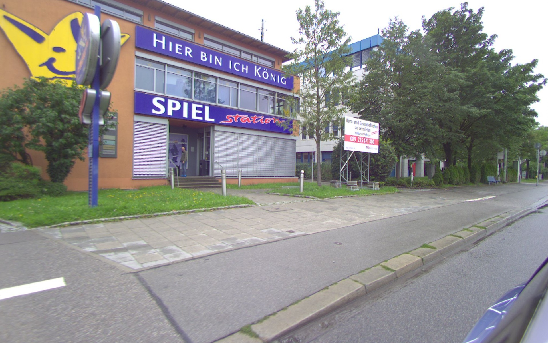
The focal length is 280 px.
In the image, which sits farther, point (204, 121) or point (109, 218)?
point (204, 121)

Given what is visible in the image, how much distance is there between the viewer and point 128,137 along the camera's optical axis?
1390 cm

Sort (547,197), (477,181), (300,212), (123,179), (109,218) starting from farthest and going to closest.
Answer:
(477,181)
(547,197)
(123,179)
(300,212)
(109,218)

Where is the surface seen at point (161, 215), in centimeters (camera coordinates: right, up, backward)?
(-253, -106, -662)

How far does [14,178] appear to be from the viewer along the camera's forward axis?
8.72 metres

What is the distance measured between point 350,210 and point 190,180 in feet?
31.3

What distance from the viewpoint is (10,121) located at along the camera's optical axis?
351 inches

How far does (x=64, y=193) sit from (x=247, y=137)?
10.7 meters

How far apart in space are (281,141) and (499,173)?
2310 cm

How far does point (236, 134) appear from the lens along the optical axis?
1794cm

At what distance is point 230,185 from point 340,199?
7.40 meters

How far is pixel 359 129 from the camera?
13534 millimetres

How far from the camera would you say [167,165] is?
17268 millimetres

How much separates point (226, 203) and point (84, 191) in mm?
6891

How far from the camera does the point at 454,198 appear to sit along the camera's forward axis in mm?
13134

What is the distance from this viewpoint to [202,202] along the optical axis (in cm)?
771

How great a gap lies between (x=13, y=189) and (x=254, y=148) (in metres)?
12.6

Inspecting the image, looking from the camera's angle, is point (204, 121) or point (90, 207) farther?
point (204, 121)

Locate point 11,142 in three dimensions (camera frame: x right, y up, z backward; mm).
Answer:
(-8385, 799, -9181)

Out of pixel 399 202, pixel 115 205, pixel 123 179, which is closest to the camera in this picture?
pixel 115 205

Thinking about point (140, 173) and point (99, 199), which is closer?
point (99, 199)

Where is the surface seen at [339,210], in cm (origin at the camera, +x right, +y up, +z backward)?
(203, -119, -830)

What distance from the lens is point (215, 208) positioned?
766 centimetres
